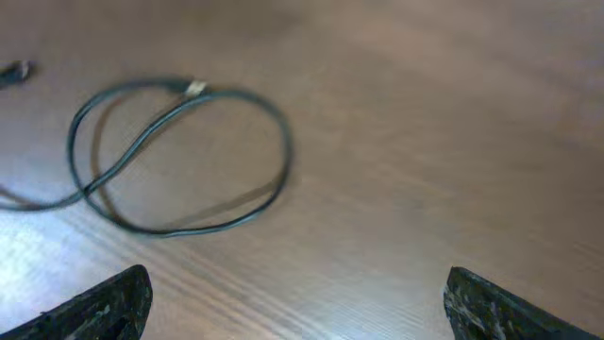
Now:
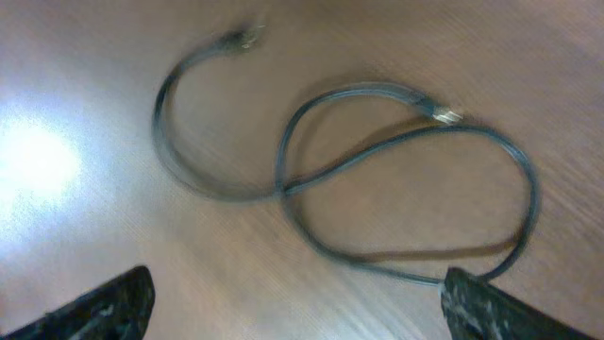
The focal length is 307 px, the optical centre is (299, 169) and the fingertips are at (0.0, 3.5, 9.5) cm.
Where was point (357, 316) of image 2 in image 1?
[177, 278]
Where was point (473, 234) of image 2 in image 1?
[249, 179]
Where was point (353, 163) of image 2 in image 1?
[139, 148]
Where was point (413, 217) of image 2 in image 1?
[200, 181]
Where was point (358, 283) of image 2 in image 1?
[171, 249]
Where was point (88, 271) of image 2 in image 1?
out of view
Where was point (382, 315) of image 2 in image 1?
[198, 270]
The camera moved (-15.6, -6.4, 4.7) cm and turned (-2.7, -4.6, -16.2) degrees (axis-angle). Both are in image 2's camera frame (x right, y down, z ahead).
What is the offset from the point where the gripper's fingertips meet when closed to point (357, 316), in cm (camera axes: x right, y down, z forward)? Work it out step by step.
In image 1: (177, 278)
Lens distortion: small
With the camera's turn undone = (177, 278) rotated by (2.7, 4.6, 16.2) degrees = (184, 226)
Disparity in x = 184 - 357 = -173 px
Pixels from centre = 184 - 299 = -115 px
Depth = (focal length * move right - pixels from centre * move ahead) / disparity = (307 * (-15.6) - (-115) * 4.7) / (-173) = (-4789.2 - (-540.5)) / (-173) = -4248.7 / (-173) = 24.6 cm
Right of the camera = (x - centre x) * depth / focal length = (357 - 299) * 24.6 / 307 = 4.6 cm
Down from the camera = (y - centre y) * depth / focal length = (316 - 169) * 24.6 / 307 = 11.8 cm
From the fingertips = (right, down, depth) - fingertips = (4.6, 11.8, 24.6) - (0.0, 3.5, 9.5) = (4.6, 8.3, 15.1) cm
Between the fingers? no
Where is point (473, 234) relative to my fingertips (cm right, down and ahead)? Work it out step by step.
In image 1: (249, 179)
Lens distortion: small
With the camera's turn undone = (249, 179) rotated by (2.7, 4.6, 16.2) degrees = (275, 154)
Disparity in x = 275 - 473 = -198 px
Pixels from centre = 275 - 299 = -24 px
Depth = (focal length * move right - pixels from centre * move ahead) / disparity = (307 * (-15.6) - (-24) * 4.7) / (-198) = (-4789.2 - (-112.8)) / (-198) = -4676.4 / (-198) = 23.6 cm
Right of the camera ~ 13.5 cm
Down from the camera ~ 5.1 cm
From the fingertips = (right, down, depth) - fingertips = (13.5, 5.1, 23.6) - (0.0, 3.5, 9.5) = (13.5, 1.6, 14.1) cm
Between the fingers? no
